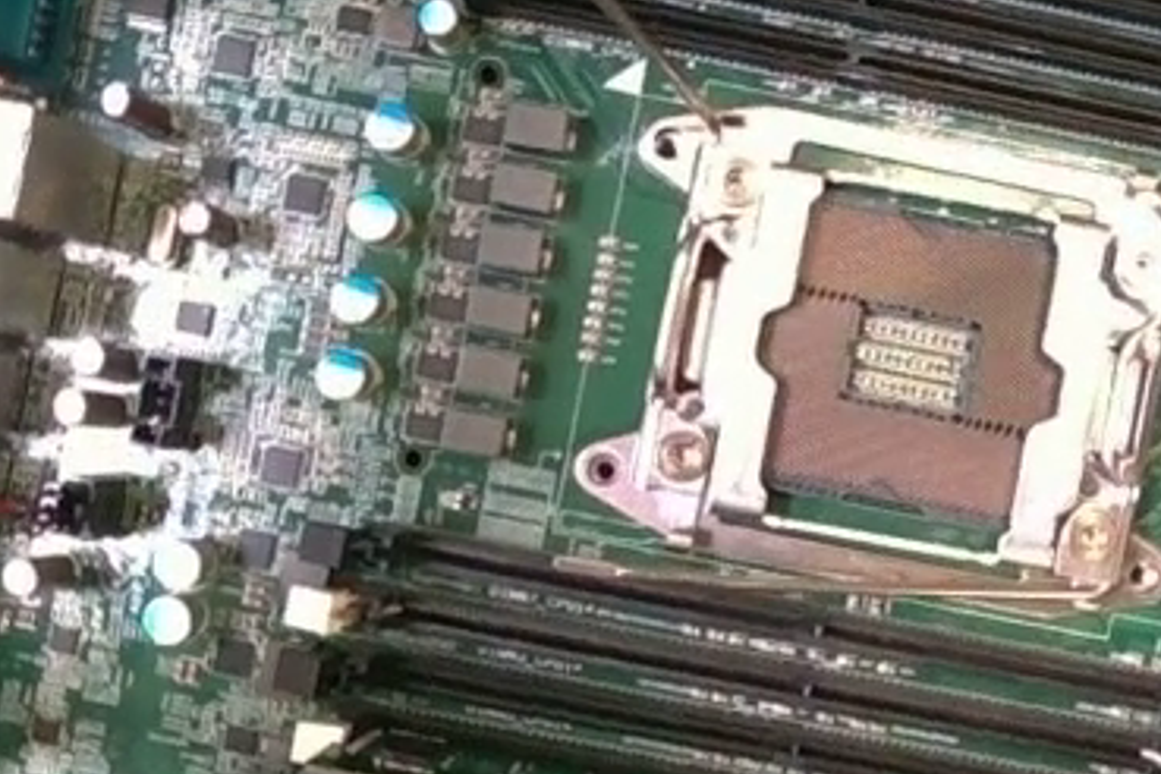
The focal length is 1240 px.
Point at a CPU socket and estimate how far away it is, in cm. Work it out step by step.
Pixel: (910, 344)
Edge pixels: (664, 310), (1152, 409)
Span in the image = sqrt((1152 - 664)**2 + (409 - 310)**2) = 498 px
True span ~ 8.4 cm
Distance = focal length * true span / span in the image = 1240 * 8.4 / 498 = 20.9 cm
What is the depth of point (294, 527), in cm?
21.1
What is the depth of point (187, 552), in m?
0.203
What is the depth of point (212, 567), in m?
0.208
